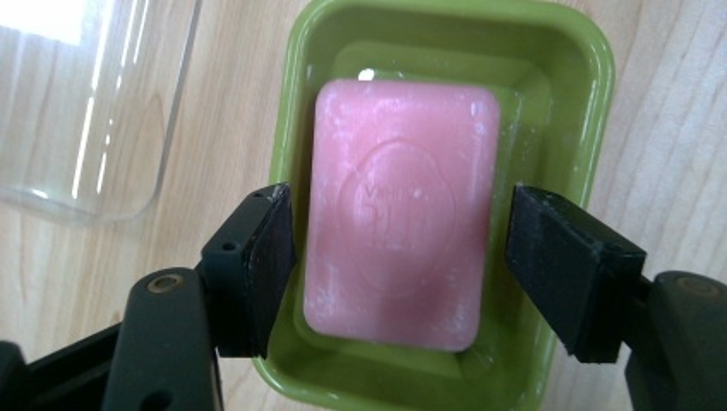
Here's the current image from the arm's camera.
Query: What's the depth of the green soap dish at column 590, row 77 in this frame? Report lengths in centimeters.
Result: 10.0 centimeters.
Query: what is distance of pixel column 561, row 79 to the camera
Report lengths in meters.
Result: 0.108 meters.
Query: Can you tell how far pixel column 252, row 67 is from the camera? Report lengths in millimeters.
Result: 149 millimeters.
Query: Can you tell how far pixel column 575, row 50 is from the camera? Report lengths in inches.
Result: 4.0 inches.
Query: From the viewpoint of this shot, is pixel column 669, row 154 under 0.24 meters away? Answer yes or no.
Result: Yes.
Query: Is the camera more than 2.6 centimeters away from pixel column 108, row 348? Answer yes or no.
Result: Yes.
